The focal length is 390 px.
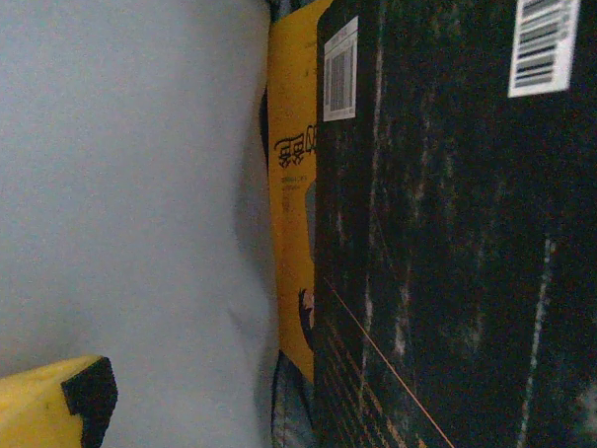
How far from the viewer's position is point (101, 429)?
89 millimetres

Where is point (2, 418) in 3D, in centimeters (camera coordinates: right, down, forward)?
(-4.9, 3.2, 6.4)

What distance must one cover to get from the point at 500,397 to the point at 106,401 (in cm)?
8.7

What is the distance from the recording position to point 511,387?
7.0 centimetres

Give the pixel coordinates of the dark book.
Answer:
(459, 234)

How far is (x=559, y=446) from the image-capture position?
0.063 m

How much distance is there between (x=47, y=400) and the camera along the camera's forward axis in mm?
72

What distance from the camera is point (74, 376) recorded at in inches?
3.14

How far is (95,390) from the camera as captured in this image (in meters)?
0.087

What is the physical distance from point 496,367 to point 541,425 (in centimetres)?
1.1

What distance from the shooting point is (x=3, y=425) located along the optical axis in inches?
2.46

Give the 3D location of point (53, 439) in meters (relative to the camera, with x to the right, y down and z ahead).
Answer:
(-0.047, 0.041, 0.073)

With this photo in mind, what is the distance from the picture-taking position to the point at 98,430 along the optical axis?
8.8 centimetres
